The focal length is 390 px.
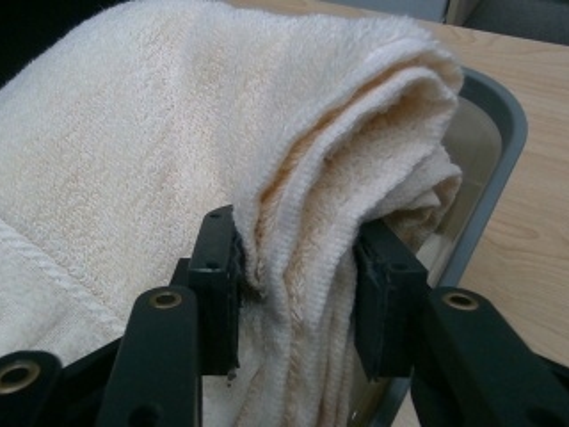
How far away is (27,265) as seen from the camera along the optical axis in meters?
0.094

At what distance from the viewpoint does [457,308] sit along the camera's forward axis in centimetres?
6.8

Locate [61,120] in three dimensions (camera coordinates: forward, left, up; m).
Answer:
(0.109, 0.066, 0.028)

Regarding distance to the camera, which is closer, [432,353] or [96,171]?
[432,353]

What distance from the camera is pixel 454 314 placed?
6.6cm

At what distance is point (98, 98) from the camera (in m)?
0.109

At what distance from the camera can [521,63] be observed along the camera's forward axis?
30.6cm

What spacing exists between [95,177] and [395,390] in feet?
0.295

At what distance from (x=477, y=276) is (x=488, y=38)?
228 millimetres

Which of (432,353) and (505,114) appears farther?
(505,114)

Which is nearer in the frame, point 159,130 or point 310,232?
point 310,232

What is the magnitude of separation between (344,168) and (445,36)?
12.60 inches

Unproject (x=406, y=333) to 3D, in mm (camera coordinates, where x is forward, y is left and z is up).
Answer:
(77, -23, -23)

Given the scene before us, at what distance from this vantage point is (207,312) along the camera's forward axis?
0.069 m

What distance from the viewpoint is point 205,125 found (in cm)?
9.7

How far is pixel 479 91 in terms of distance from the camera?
164 mm

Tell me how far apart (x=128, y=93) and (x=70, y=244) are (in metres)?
0.045
